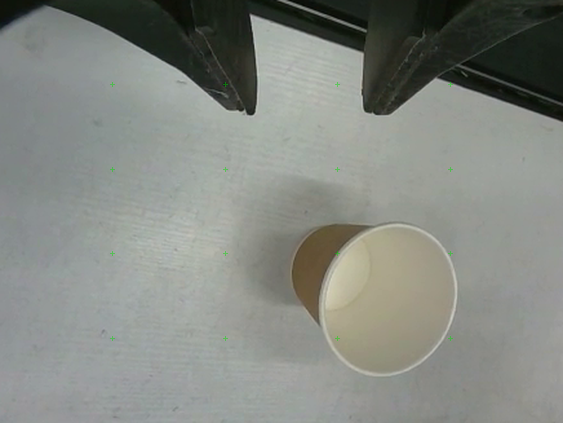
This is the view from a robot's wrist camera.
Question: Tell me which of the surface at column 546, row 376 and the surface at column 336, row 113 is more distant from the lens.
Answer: The surface at column 546, row 376

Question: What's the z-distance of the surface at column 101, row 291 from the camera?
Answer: 32.4 centimeters

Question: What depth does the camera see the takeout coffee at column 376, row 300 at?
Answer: 36.3 centimeters

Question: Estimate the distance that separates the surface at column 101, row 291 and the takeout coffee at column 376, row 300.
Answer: 18.4 centimeters

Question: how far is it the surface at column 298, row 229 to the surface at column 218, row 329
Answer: 8.7 centimeters

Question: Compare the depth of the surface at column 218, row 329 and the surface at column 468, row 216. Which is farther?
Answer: The surface at column 468, row 216

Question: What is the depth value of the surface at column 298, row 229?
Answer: 36.0 centimeters

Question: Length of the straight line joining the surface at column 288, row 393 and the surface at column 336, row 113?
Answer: 20.3 centimeters

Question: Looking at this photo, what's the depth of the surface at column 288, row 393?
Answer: 37.2 centimeters

